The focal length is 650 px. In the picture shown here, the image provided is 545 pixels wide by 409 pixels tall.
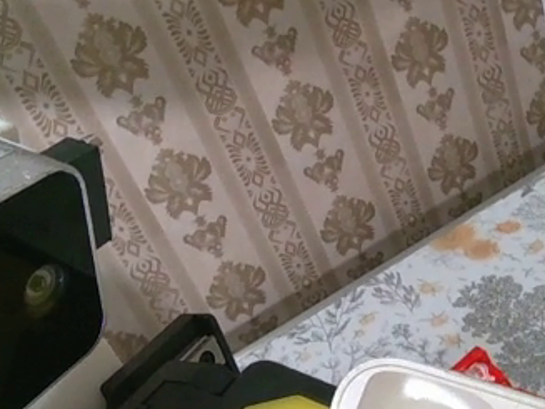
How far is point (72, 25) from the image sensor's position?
56.2cm

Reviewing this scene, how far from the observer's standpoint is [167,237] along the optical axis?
651 mm

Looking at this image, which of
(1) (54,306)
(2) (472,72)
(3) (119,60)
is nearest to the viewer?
(1) (54,306)

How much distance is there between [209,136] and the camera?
63.4cm

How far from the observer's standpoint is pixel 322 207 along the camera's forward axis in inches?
27.65

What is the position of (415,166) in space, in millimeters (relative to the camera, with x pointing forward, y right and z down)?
(727, 160, -42)

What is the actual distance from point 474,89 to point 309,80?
0.655 feet

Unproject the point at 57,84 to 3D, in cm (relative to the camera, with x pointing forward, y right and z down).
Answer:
(57.2, -18.6, -10.3)

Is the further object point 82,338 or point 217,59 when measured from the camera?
point 217,59

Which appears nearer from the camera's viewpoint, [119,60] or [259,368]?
[259,368]

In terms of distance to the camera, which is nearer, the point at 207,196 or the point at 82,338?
the point at 82,338

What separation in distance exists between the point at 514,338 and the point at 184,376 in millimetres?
430

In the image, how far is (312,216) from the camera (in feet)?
2.300

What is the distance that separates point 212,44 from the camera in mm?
608

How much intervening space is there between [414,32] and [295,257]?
26.6 cm

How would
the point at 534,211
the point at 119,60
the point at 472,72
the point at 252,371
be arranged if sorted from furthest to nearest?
the point at 472,72 > the point at 534,211 > the point at 119,60 > the point at 252,371

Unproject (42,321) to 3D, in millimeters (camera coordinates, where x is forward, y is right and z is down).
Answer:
(112, -40, 20)

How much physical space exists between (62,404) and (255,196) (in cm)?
53.2

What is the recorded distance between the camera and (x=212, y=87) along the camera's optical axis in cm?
62.0

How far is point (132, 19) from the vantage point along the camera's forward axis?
1.893 feet

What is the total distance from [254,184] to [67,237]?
55.6cm

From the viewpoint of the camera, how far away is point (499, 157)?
763mm

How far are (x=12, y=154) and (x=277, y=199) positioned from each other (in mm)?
576
